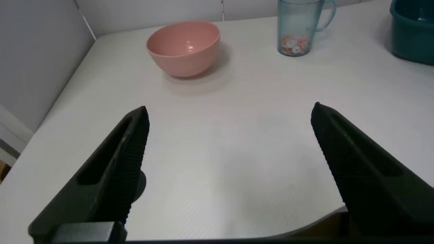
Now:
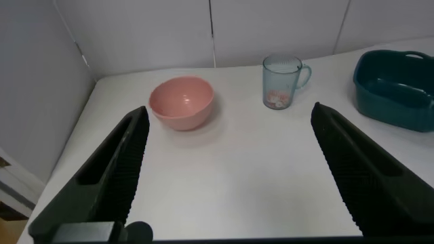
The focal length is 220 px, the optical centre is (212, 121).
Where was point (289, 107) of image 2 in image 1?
[308, 53]
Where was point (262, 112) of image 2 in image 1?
[276, 60]
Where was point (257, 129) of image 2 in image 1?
[270, 76]
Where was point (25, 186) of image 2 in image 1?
[11, 134]
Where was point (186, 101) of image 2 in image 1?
[190, 47]
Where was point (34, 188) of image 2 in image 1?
[21, 136]
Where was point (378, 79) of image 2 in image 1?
[420, 21]
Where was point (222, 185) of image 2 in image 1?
[227, 131]
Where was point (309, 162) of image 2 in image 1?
[333, 107]
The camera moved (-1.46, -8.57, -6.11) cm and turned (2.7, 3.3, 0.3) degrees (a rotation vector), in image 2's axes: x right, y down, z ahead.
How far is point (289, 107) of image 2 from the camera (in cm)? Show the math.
In image 1: (308, 53)
Lens distortion: small
With the camera's turn undone = (308, 53) rotated by (-2.7, -3.3, -0.3) degrees = (292, 65)
Shift in y = 65 - 107 = -42 px
Pixels from centre = 65 - 121 = -56 px
Depth = (focal length * move down - pixels from centre * move ahead) / shift = (220 * (-8.57) - (-56) * (-6.11)) / (-42) = (-1885.4 - 342.16) / (-42) = -2227.56 / (-42) = 53.0 cm
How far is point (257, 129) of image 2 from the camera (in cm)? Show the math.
In image 1: (270, 76)
Lens distortion: small
With the camera's turn undone = (270, 76) rotated by (-2.7, -3.3, -0.3) degrees = (256, 87)
Shift in y = 87 - 129 = -42 px
Pixels from centre = 87 - 121 = -34 px
Depth = (focal length * move down - pixels from centre * move ahead) / shift = (220 * (-8.57) - (-34) * (-6.11)) / (-42) = (-1885.4 - 207.74) / (-42) = -2093.14 / (-42) = 49.8 cm
